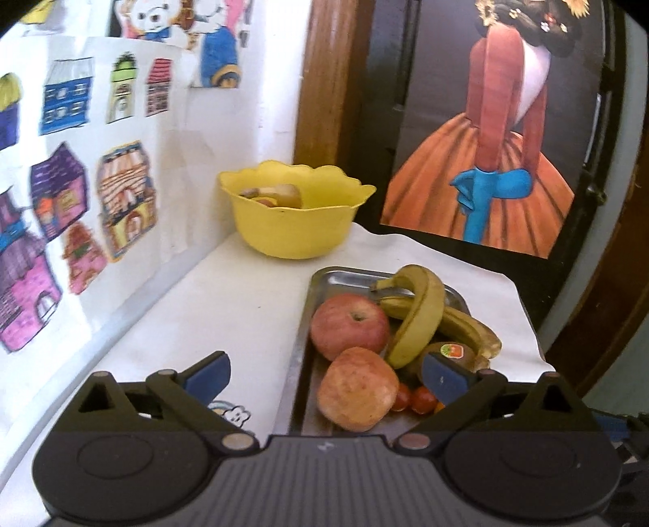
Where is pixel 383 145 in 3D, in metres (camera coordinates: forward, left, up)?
(0.674, -0.144, 0.334)

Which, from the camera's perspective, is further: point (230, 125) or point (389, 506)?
point (230, 125)

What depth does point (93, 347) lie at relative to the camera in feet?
0.756

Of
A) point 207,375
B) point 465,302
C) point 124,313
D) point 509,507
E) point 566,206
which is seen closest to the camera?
point 509,507

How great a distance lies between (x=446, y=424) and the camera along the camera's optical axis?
64 millimetres

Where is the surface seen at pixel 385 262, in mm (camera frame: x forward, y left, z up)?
(463, -94, 30)

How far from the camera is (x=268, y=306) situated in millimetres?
348

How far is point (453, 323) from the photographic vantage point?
1.006 feet

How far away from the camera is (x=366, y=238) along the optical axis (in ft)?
1.701

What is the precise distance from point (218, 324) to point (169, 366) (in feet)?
0.251

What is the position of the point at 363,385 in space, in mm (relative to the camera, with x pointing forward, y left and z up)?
(201, -27, -72)

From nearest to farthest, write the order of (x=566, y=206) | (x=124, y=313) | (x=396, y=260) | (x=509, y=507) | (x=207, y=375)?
(x=509, y=507) < (x=207, y=375) < (x=124, y=313) < (x=396, y=260) < (x=566, y=206)

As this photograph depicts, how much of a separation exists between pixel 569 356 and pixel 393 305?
871 mm

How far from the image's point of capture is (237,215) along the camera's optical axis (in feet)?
1.288

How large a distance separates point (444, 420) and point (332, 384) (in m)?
0.150

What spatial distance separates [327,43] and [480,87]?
0.426 metres

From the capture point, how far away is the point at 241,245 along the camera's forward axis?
0.455m

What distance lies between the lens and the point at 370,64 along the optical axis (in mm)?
560

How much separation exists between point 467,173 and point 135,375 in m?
0.807

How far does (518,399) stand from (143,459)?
10.4 centimetres

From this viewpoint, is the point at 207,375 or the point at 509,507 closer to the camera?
the point at 509,507

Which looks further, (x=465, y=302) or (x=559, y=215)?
(x=559, y=215)

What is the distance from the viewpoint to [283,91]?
0.447 m
